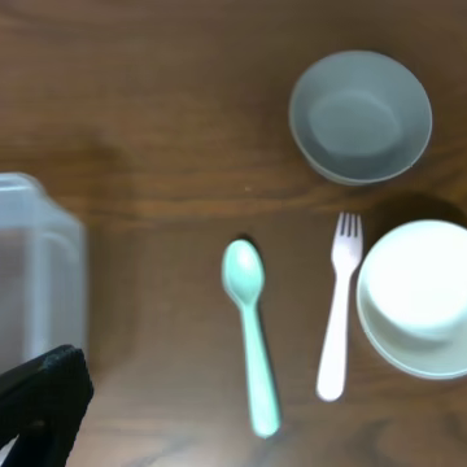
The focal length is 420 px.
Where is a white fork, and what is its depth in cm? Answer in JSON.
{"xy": [335, 305], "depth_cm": 36.0}
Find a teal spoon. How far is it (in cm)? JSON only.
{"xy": [249, 330], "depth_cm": 35.1}
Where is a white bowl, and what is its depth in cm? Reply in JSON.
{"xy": [433, 297], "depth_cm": 36.5}
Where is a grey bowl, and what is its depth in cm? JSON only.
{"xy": [361, 116], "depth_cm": 39.8}
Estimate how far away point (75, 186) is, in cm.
38.2
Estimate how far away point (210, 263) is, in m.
0.37
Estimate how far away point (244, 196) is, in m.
0.38
